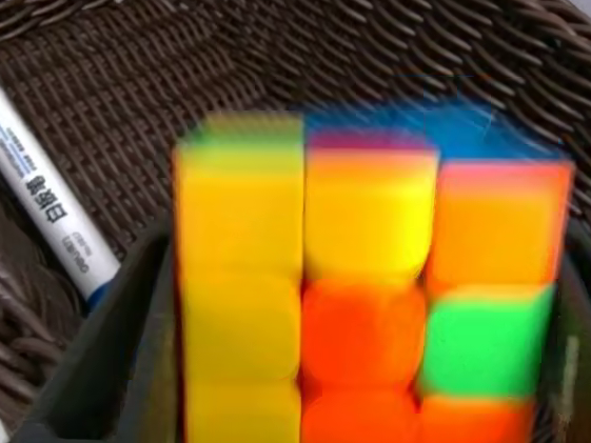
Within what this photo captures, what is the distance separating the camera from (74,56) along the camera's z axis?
0.290 meters

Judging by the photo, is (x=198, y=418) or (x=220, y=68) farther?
(x=220, y=68)

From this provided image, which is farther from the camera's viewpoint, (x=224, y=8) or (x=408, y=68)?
(x=224, y=8)

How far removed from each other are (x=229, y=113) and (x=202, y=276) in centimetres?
19.8

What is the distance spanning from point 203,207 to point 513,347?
52mm

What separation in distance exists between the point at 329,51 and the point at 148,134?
8.1 centimetres

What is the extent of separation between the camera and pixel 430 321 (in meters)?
0.106

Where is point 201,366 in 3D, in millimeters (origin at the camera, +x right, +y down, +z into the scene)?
(-15, 23, 108)

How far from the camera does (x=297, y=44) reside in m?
0.291

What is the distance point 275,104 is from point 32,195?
0.120 metres

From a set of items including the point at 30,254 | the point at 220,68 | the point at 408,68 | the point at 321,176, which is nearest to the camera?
the point at 321,176

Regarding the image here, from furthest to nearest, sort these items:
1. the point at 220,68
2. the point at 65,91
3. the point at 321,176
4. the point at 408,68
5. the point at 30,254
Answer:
the point at 220,68 → the point at 65,91 → the point at 408,68 → the point at 30,254 → the point at 321,176

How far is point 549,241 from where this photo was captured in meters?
0.102

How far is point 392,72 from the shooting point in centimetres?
26.2

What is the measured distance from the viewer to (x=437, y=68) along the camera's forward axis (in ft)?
0.813

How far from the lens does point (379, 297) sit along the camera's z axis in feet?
0.343

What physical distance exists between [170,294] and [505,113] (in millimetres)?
167

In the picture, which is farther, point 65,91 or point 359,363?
point 65,91

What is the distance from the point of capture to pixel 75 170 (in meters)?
0.259

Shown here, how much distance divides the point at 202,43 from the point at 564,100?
6.48 inches

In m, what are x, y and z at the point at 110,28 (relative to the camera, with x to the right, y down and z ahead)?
(-0.082, -0.085, 0.307)

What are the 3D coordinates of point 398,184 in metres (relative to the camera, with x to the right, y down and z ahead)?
(0.015, -0.005, 0.100)

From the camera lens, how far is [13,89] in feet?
0.898
